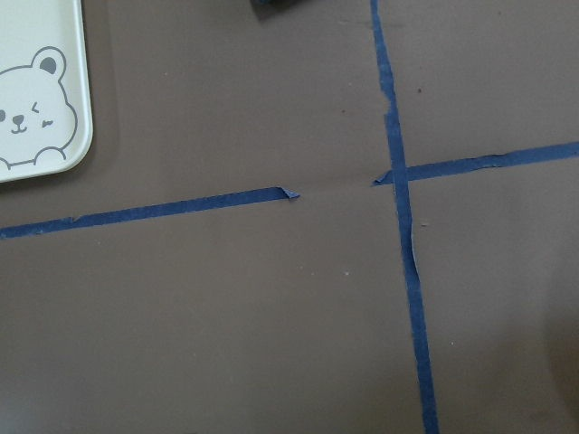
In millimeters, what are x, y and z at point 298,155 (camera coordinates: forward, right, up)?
(311, 6, 45)

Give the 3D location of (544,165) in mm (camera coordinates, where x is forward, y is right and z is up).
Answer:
(279, 169, 34)

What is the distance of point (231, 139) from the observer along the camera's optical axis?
0.32 meters

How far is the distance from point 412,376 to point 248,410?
0.404 ft

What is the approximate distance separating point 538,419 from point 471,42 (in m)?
0.26

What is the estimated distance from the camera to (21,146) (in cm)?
35.5

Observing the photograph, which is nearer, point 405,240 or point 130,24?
point 405,240

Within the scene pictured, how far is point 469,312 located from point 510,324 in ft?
0.09

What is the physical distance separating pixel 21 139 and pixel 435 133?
13.24 inches

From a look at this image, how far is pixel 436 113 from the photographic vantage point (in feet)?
0.96

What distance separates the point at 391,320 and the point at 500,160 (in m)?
0.13

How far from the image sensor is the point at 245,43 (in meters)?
0.32

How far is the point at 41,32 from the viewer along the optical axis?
1.164 ft

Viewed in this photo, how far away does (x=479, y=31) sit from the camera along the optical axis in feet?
0.95

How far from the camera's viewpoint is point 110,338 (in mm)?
336

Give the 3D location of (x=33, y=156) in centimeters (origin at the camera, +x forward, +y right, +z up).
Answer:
(35.2, -21.6, 5.0)

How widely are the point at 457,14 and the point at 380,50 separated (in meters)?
0.06

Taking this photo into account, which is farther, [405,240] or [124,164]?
[124,164]

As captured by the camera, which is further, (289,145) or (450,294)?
(289,145)

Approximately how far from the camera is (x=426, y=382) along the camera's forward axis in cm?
28.9

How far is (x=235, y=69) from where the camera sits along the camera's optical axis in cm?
32.2
